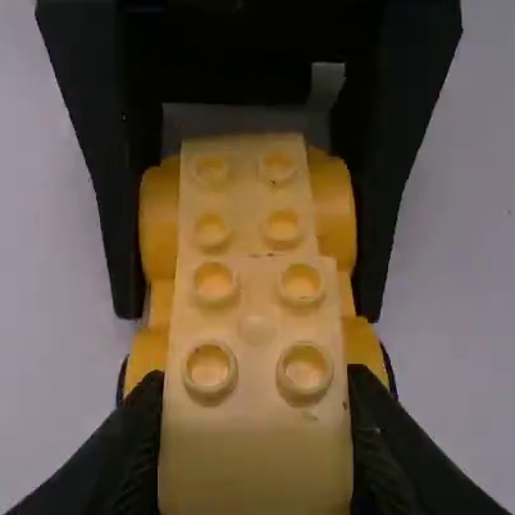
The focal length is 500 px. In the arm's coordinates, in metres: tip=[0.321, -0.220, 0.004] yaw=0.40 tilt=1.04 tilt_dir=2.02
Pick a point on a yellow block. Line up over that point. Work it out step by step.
Yellow block: pixel (258, 447)
Where the gripper would land: (258, 396)
Offset right in the image: about 0.000 m
Offset up in the image: about -0.010 m
Image right, in the arm's axes = (cos(yaw), sin(yaw)) = (cos(0.40), sin(0.40)) = (0.921, 0.389)
Image up, in the arm's axes = (-sin(yaw), cos(yaw)) = (-0.389, 0.921)
Move = offset right * image right + offset up * image up = 0.000 * (0.921, 0.389) + (-0.010) * (-0.389, 0.921) = (0.004, -0.009) m
New position = tip + move = (0.321, -0.220) + (0.004, -0.009) = (0.325, -0.229) m
Distance to move = sqrt(0.004^2 + (-0.009)^2) = 0.010 m
Lined up already (within 0.02 m)? 0.010 < 0.02, so yes
